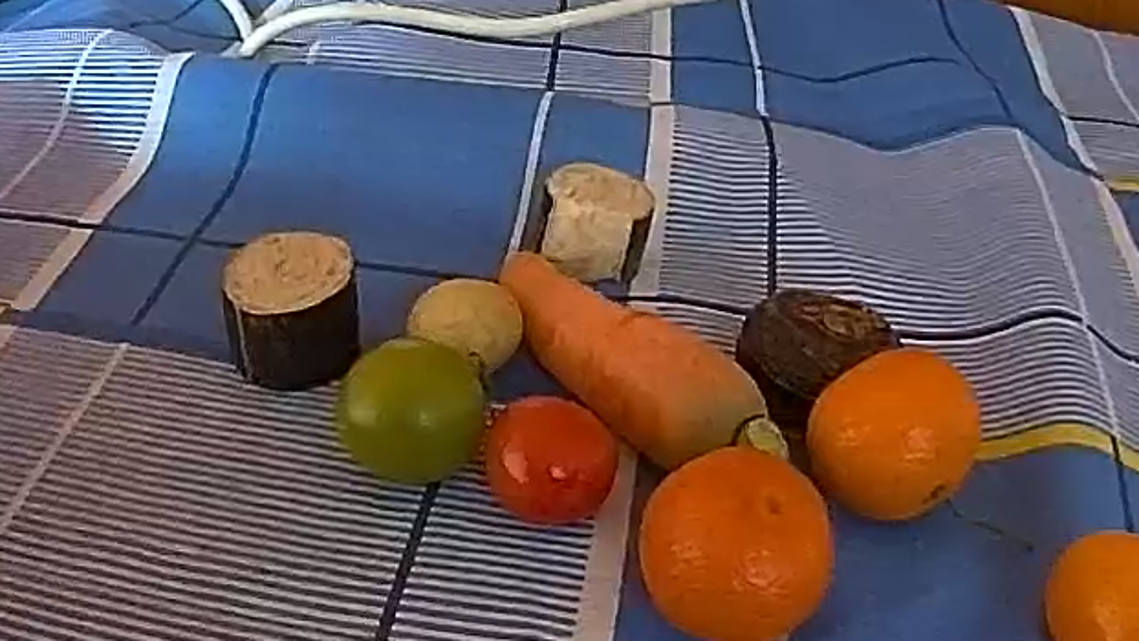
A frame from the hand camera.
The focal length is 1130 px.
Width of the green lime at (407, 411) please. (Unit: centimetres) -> Approximately 3.3 cm
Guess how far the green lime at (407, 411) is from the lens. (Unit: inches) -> Approximately 9.7 in
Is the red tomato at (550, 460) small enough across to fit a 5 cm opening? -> Yes
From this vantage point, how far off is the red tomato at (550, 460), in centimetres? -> Approximately 24.2 cm
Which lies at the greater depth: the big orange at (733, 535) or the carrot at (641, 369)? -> The carrot
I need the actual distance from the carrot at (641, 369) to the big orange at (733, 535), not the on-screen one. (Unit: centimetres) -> Approximately 5.7 cm
